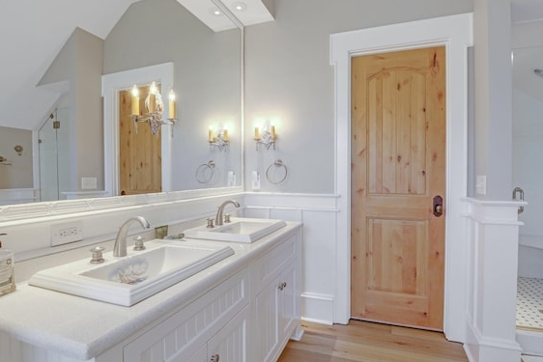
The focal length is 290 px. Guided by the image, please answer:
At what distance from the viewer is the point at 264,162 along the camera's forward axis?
2509mm

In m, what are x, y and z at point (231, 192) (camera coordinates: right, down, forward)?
(-0.33, 0.09, 2.42)

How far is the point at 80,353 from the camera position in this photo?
65cm

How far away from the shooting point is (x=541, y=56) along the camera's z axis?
97.8 inches

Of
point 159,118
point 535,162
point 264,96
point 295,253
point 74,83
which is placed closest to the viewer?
point 74,83

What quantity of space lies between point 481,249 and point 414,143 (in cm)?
84

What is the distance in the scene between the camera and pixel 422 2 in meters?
2.03

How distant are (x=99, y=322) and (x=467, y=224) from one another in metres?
2.18

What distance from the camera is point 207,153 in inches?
86.1

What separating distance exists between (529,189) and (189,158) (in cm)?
361

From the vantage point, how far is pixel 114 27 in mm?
1443

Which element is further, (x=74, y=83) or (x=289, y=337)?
(x=289, y=337)

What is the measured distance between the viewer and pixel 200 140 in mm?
2124

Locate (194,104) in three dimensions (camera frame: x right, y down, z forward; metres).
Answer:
(-0.53, -0.54, 2.04)

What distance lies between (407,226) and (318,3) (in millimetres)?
1926

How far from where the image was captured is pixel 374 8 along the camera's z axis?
2.15m

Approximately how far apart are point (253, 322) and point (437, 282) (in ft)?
4.95

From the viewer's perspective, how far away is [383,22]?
213 centimetres

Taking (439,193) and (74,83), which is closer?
(74,83)

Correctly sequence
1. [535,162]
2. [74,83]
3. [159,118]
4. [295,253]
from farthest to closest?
[535,162] → [295,253] → [159,118] → [74,83]

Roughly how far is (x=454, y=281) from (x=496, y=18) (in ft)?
5.70

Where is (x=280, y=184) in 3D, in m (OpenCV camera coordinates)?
(0.08, 0.03, 2.46)

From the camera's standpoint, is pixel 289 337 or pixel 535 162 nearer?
pixel 289 337
